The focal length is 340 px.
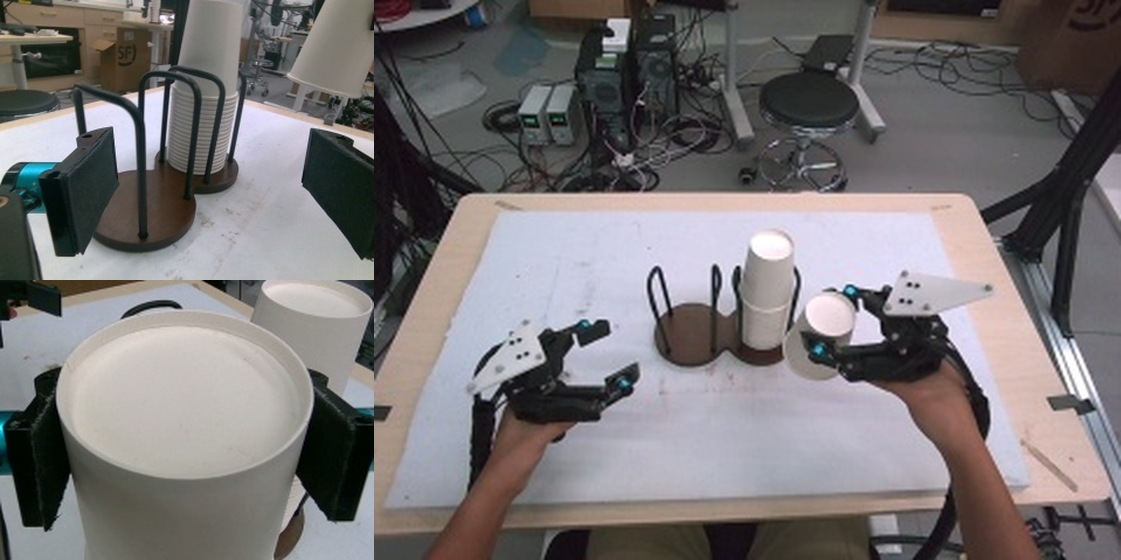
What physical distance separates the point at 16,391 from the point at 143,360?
1.186ft

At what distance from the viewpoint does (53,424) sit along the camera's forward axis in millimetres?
80

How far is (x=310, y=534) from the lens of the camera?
29.7 cm

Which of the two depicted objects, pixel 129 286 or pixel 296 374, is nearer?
pixel 296 374

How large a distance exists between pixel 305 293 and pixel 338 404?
0.125m

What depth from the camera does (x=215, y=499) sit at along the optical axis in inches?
2.72

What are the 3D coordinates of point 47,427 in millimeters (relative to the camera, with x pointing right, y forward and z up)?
(-33, 77, -2)

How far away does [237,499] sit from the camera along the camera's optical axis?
7.1cm

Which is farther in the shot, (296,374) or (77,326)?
(77,326)

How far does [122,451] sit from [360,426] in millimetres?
51

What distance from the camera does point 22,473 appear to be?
0.242ft

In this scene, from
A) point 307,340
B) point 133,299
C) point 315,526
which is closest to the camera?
point 307,340

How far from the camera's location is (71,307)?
57.2 centimetres

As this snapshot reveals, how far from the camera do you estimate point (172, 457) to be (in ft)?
0.236

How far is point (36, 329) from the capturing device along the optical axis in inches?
20.07

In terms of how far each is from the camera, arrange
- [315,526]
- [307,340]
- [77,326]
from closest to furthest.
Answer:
[307,340] → [315,526] → [77,326]

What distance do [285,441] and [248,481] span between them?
14 mm

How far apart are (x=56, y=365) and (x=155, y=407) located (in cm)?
40.4

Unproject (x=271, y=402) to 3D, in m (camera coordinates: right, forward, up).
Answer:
(0.020, 0.084, 0.004)

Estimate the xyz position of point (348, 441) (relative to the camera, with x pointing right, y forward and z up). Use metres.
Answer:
(0.035, 0.078, -0.005)

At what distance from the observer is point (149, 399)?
3.24 inches

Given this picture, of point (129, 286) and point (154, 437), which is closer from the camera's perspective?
point (154, 437)

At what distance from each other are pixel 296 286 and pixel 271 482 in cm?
15.0
